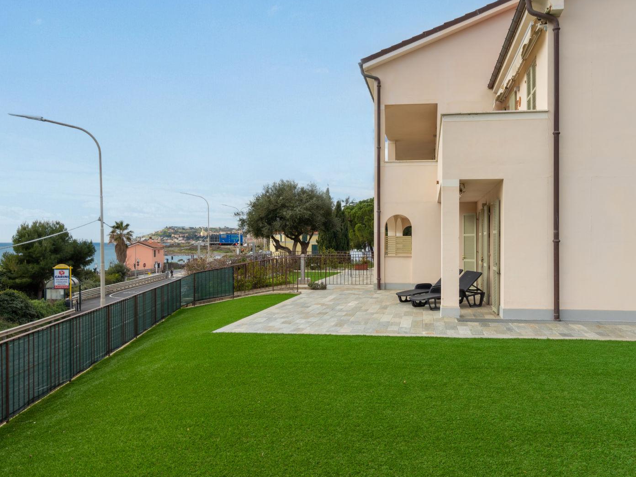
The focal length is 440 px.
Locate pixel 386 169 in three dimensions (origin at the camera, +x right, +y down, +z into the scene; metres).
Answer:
(2.62, -2.59, 16.02)

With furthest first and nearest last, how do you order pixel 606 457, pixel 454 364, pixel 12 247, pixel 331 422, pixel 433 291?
1. pixel 12 247
2. pixel 433 291
3. pixel 454 364
4. pixel 331 422
5. pixel 606 457

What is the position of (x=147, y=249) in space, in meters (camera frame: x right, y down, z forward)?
(-28.49, 1.60, 78.90)

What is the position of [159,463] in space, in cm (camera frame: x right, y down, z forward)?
(-138, 200, 420)

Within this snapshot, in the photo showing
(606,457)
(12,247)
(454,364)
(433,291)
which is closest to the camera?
(606,457)

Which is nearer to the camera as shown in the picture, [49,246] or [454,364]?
[454,364]

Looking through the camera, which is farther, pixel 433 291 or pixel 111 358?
pixel 433 291

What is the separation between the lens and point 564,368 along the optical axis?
607 cm

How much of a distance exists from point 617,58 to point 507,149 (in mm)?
3072

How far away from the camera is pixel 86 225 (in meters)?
28.3

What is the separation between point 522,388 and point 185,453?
3963mm

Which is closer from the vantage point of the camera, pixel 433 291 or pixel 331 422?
pixel 331 422

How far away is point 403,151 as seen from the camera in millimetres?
23342

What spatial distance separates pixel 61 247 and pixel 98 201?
15.8m

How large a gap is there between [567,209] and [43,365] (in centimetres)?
1008

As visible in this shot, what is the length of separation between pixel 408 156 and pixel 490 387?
19.6 metres

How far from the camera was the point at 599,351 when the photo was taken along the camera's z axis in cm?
681

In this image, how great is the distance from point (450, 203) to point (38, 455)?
8264 mm

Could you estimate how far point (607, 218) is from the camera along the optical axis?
29.4 ft

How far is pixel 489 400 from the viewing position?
509 centimetres

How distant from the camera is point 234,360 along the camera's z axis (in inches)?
287

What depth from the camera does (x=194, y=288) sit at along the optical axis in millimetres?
16905

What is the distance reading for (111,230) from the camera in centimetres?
5542
